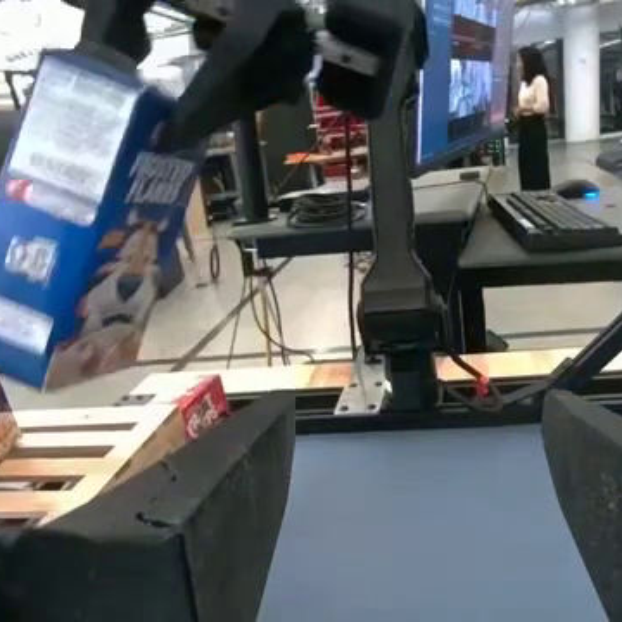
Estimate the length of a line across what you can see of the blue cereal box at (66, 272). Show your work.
True span ≈ 12.2 cm
Edges: (28, 384), (134, 76)
Span in pixels = √((134 - 28)² + (384 - 76)²) = 326 px
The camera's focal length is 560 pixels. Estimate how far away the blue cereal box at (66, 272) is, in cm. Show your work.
Depth = focal length · true span / span in pixels = 560 · 12.2 / 326 = 21.0 cm
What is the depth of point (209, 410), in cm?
48.9
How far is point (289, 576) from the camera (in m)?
0.441
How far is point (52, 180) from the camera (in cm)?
19.8
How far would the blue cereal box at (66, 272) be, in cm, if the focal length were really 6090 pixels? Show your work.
Depth = focal length · true span / span in pixels = 6090 · 12.2 / 326 = 227.9 cm
